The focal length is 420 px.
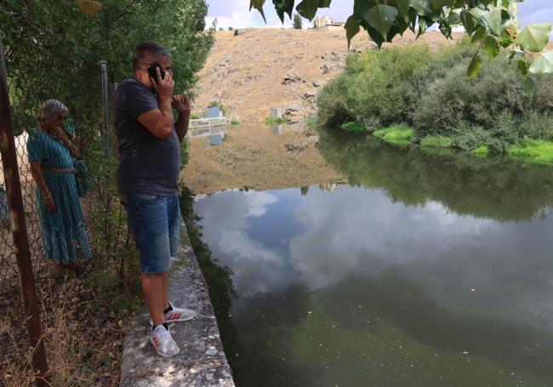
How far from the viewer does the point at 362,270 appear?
20.8ft

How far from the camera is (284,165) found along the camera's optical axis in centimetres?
1723

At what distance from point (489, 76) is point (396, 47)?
535 inches

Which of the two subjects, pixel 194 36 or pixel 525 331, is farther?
pixel 194 36

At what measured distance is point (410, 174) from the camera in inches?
557

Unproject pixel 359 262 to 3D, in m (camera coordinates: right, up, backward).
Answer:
(1.32, -1.10, -6.68)

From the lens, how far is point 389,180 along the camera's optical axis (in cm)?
1329

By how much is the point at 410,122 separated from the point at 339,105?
32.0ft

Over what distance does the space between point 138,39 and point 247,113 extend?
49.8m

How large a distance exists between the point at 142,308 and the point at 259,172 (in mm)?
12365

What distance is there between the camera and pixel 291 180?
13.9 m

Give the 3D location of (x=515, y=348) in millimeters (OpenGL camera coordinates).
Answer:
(2516, -1632, -4422)

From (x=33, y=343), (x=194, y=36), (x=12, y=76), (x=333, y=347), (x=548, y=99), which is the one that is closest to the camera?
(x=33, y=343)

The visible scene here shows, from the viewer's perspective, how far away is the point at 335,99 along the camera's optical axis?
3591cm

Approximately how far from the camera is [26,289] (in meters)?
1.90

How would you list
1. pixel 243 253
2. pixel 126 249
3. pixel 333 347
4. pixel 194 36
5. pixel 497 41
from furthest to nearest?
pixel 194 36 → pixel 243 253 → pixel 333 347 → pixel 126 249 → pixel 497 41

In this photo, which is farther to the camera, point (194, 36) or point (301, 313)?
point (194, 36)

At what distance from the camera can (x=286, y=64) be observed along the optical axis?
62656 millimetres

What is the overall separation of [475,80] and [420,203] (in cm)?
1253

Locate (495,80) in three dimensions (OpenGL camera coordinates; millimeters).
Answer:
(9792, 5058, -18750)

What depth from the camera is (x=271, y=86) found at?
193 feet

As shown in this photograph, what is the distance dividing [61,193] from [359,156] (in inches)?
641

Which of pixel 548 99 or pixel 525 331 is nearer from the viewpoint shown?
pixel 525 331
